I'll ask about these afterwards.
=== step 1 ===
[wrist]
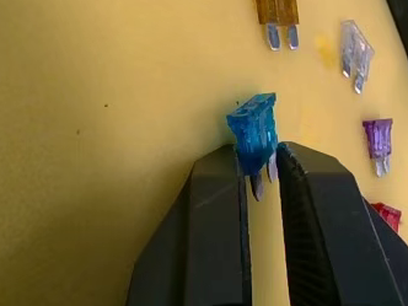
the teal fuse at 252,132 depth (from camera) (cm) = 9.6
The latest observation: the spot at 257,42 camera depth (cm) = 11.1
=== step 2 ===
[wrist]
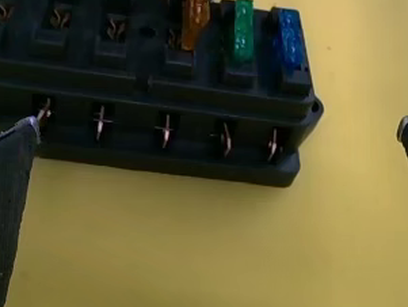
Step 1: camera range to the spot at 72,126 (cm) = 7.2
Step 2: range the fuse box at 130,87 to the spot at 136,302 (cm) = 5.1
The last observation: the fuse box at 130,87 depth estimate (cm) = 13.2
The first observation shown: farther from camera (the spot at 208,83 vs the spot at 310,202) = spot at 208,83
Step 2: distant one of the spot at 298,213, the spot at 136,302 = spot at 298,213
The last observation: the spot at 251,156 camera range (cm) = 14.9
